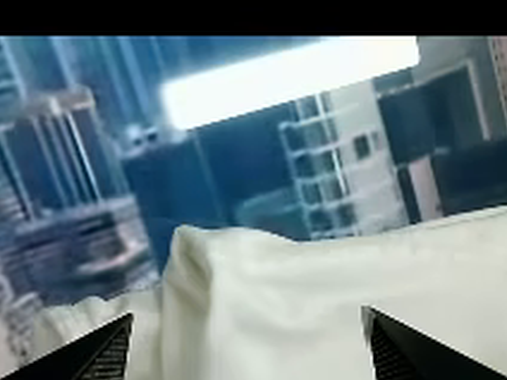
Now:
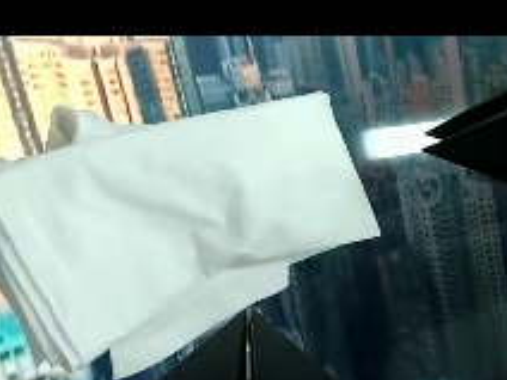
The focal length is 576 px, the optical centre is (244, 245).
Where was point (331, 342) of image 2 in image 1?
out of view
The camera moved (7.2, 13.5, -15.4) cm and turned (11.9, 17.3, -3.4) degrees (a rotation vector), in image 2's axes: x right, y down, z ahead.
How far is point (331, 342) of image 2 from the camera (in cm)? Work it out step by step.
Same point in image 1: out of view, so can't triangulate
Depth by eye: about 54.4 cm
